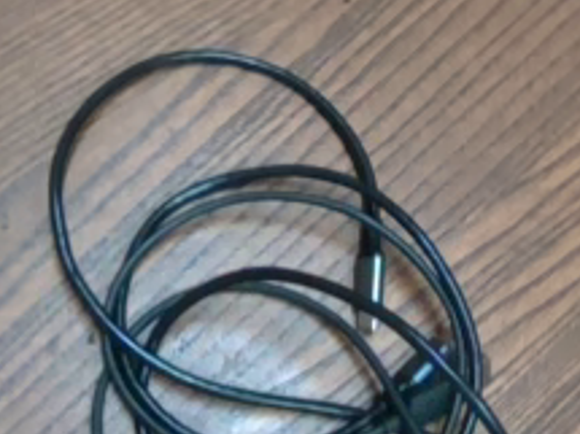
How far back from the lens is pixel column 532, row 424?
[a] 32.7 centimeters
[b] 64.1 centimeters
a

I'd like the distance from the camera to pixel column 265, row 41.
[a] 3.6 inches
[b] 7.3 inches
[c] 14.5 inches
c

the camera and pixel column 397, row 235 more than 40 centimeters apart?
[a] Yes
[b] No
b

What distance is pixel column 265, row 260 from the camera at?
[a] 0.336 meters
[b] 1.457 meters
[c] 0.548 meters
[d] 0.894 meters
a

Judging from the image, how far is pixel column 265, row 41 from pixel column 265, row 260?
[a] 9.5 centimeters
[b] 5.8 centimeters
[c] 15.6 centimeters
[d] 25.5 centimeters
a

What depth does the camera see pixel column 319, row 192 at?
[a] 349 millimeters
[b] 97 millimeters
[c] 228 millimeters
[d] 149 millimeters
a

